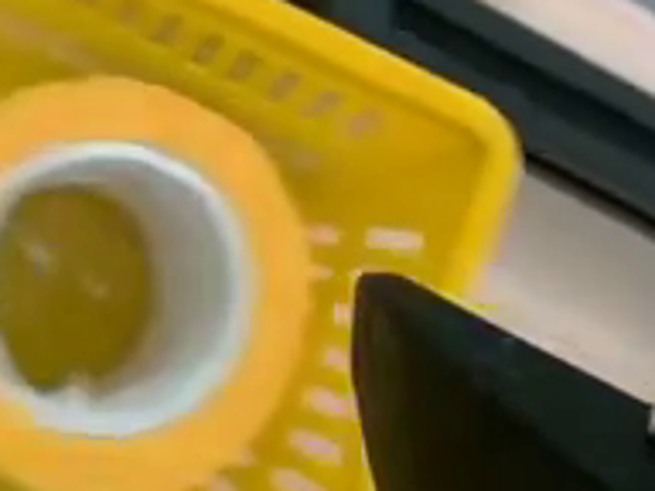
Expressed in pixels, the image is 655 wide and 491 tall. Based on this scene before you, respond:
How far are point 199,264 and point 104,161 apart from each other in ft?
0.077

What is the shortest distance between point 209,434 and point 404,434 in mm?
64

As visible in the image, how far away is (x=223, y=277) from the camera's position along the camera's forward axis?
0.541 ft

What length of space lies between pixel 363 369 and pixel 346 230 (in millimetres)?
94

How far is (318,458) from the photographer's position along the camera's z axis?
0.577 ft

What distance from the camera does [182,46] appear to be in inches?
7.12

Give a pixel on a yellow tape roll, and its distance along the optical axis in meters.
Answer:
(97, 288), 0.208 meters

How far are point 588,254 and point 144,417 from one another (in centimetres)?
12.5

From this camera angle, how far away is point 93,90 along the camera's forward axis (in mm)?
159

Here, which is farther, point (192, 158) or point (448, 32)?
point (448, 32)

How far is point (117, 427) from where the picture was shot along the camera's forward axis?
15.5 cm

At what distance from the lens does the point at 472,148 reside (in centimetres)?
18.0

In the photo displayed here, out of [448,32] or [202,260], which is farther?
[448,32]

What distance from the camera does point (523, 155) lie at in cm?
24.4

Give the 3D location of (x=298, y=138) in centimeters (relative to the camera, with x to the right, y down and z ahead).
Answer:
(-0.6, -1.9, 19.8)

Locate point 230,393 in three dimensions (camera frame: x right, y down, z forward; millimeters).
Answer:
(-14, 21, 160)

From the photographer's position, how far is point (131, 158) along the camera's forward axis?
0.160m
